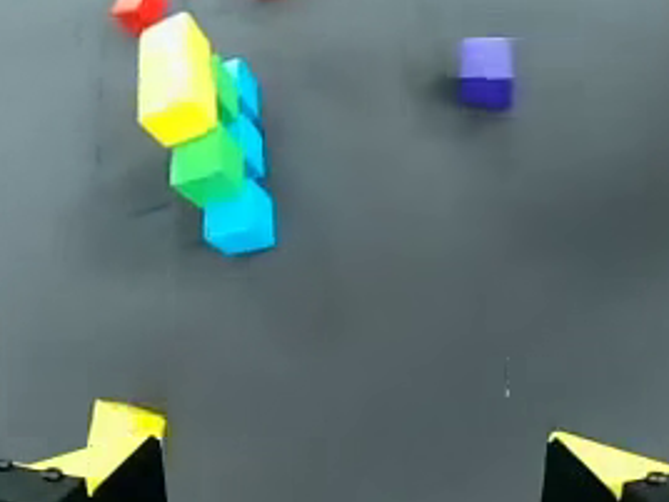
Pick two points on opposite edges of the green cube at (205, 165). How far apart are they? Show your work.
True size ≈ 3.6 cm
Edges: (193, 141), (223, 201)
Size in pixels = √((223 − 193)² + (201 − 141)²) = 67 px
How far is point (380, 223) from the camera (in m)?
0.289
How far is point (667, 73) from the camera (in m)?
0.273
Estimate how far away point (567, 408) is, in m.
0.236
